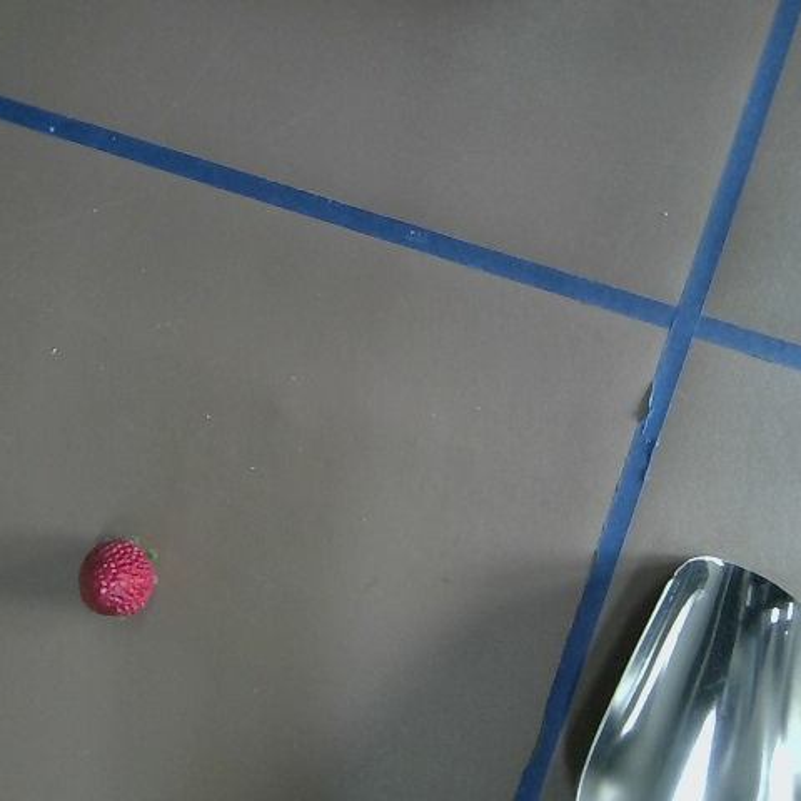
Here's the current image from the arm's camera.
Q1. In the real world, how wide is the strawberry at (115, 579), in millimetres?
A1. 31 mm.

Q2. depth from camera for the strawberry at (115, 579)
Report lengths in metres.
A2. 0.314 m.

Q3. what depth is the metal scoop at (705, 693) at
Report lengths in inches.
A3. 12.4 in.

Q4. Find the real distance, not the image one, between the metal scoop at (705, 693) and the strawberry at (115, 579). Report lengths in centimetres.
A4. 24.5 cm.

